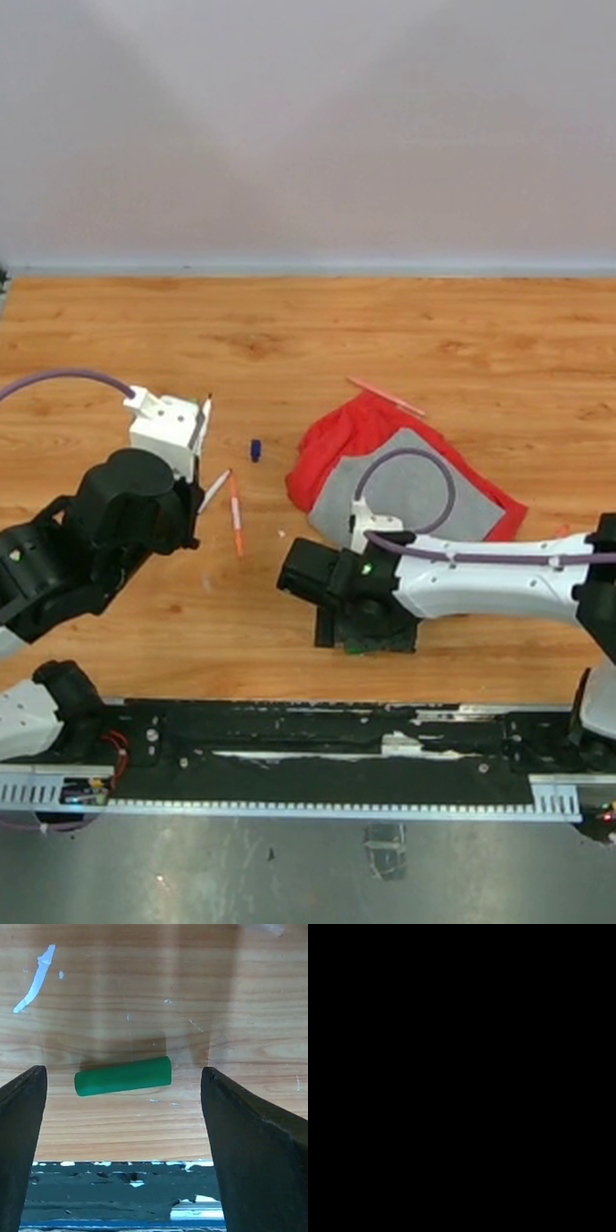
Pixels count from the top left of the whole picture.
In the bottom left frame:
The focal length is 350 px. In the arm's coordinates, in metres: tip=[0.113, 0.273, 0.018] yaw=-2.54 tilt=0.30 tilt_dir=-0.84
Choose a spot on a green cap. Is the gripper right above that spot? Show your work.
Green cap: at (121, 1075)
Where the gripper would land: (111, 1073)
Error right in the image ≈ 0.005 m
Error up in the image ≈ -0.001 m
Image right, in the arm's axes = (cos(yaw), sin(yaw)) = (cos(-2.54), sin(-2.54)) = (-0.824, -0.566)
Image up, in the arm's axes = (-sin(yaw), cos(yaw)) = (0.566, -0.824)
Move = error right × image right + error up × image up = 0.005 × (-0.824, -0.566) + (-0.001) × (0.566, -0.824) = (-0.005, -0.002) m
Goal = tip + move = (0.113, 0.273) + (-0.005, -0.002) = (0.108, 0.271) m
Distance to move = √((-0.005)² + (-0.002)²) = 0.005 m
Lined up (within 0.02 m)? 0.005 < 0.02, so yes
